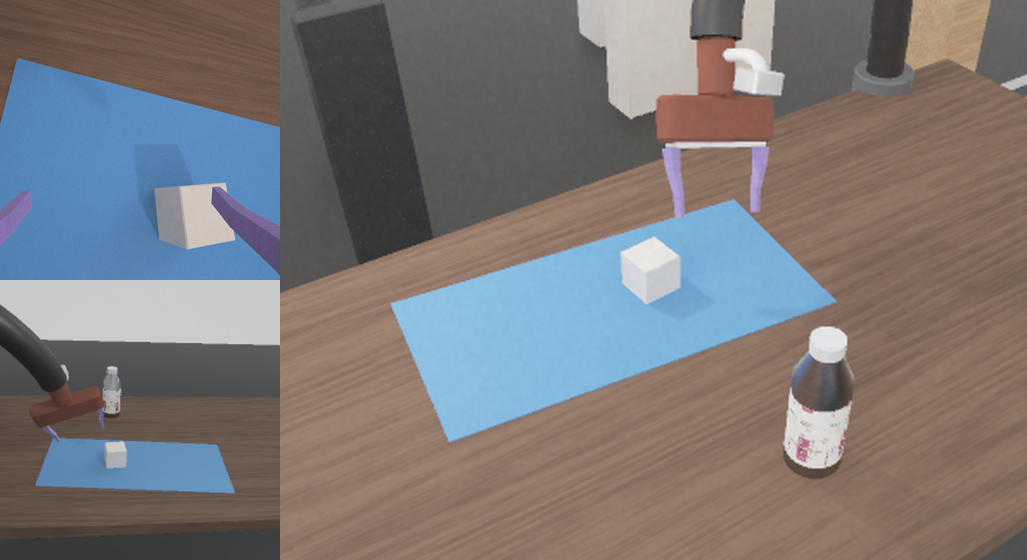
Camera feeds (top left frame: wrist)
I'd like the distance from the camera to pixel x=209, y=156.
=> Looks like 25.9 centimetres.
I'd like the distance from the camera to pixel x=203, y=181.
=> Looks like 24.8 centimetres.
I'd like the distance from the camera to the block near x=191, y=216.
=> Looks like 18.1 centimetres.
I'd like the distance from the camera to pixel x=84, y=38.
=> Looks like 23.5 centimetres.
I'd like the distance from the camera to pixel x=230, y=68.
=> Looks like 30.6 centimetres.
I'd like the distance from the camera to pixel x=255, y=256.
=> Looks like 25.1 centimetres.
